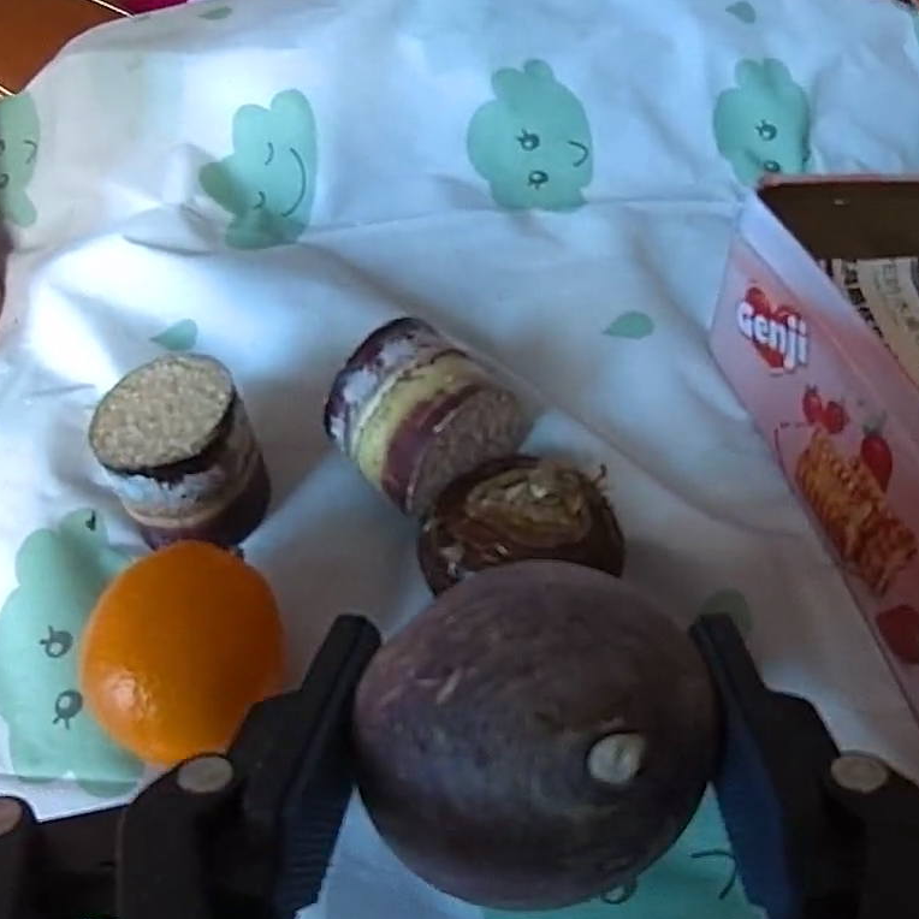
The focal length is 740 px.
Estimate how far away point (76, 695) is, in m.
0.12
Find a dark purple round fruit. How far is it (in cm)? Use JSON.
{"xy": [535, 728], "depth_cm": 7.8}
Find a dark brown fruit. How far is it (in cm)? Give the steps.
Position in the image: (522, 505)
Opposite edges: (421, 529), (613, 511)
Apparent size = sqrt((613 - 421)^2 + (529 - 511)^2) = 193 px
Actual size ≈ 3.6 cm
Depth = focal length * actual size / apparent size = 740 * 3.6 / 193 = 13.8 cm
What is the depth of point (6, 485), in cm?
15.4
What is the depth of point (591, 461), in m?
0.16
